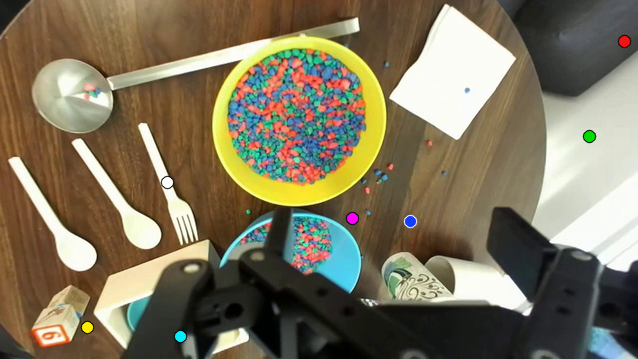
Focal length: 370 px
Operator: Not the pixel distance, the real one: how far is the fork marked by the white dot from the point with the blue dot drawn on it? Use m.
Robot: 0.334 meters
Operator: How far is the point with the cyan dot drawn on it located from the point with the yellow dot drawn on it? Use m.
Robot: 0.525 meters
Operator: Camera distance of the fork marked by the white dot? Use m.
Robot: 0.422 meters
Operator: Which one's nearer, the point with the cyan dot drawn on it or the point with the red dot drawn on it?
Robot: The point with the cyan dot drawn on it
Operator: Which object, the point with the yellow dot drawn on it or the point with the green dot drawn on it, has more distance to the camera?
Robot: The point with the green dot drawn on it
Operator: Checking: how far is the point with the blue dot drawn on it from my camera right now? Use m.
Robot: 0.538 meters
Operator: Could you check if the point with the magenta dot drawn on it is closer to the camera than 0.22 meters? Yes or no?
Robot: No
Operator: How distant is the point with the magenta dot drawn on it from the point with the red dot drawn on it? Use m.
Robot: 0.966 meters
